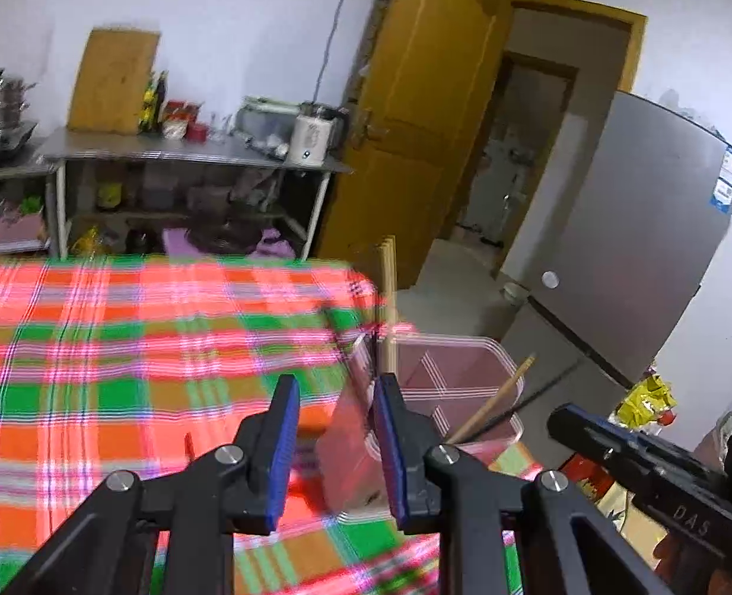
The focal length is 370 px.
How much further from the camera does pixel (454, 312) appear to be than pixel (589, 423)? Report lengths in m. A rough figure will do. Approx. 2.12 metres.
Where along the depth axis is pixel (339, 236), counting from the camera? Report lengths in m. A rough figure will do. Approx. 1.71 metres.
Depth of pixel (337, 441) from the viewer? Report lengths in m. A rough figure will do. Approx. 0.30 metres.
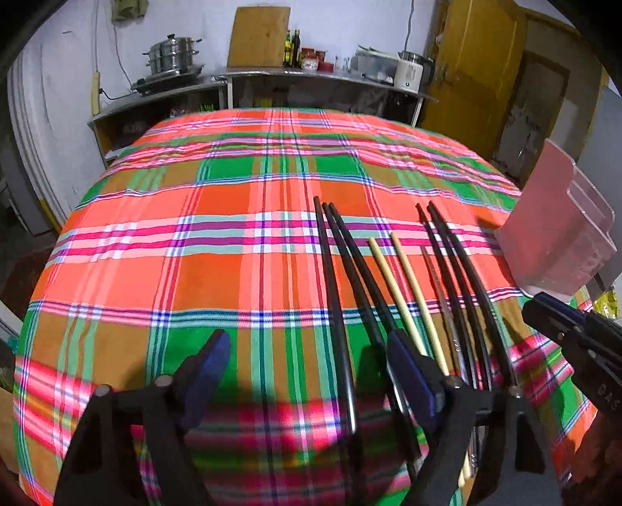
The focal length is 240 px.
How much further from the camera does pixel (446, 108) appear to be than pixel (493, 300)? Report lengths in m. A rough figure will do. Approx. 0.91 metres.
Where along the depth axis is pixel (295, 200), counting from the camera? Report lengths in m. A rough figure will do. Approx. 0.20 metres.
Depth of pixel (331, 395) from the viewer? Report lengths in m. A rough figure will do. Approx. 0.11 metres.
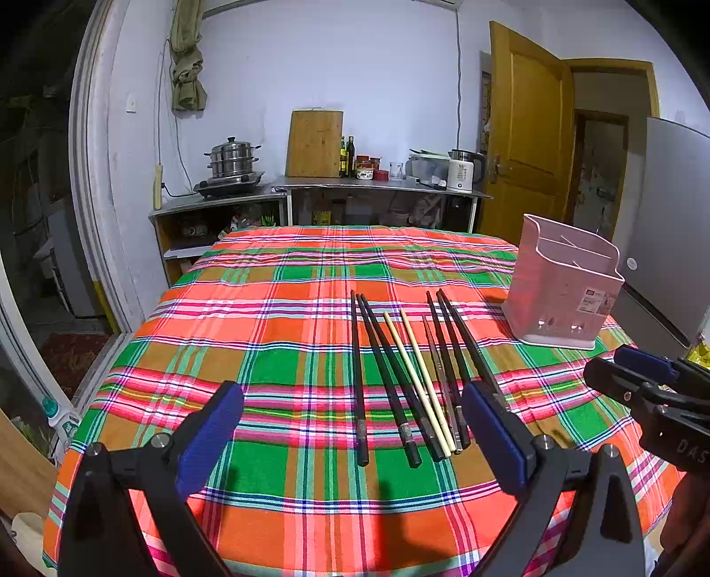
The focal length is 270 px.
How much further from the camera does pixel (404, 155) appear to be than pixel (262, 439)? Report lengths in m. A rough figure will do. Approx. 1.37 metres.
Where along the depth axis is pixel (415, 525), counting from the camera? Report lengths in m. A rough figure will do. Approx. 0.13 metres.
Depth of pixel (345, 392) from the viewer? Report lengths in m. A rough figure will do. Approx. 0.23 metres.
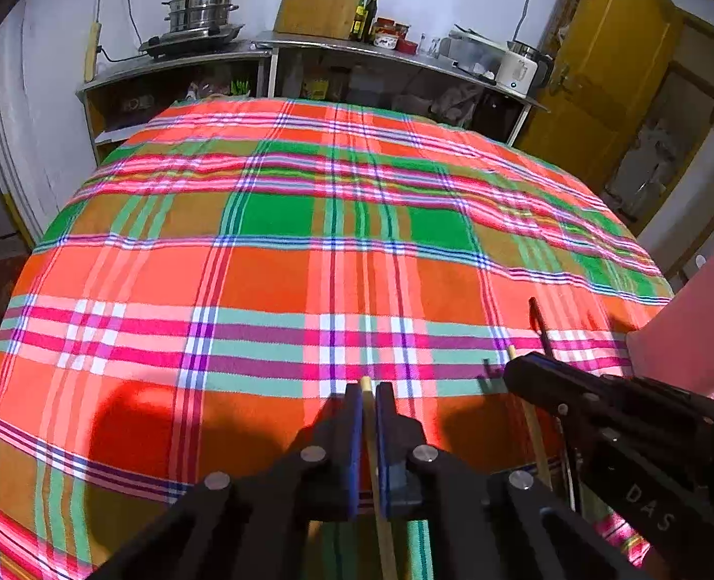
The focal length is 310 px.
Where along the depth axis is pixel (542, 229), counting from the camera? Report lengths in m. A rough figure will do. Approx. 0.25 metres.
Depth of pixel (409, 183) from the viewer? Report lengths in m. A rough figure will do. Approx. 0.25 metres.
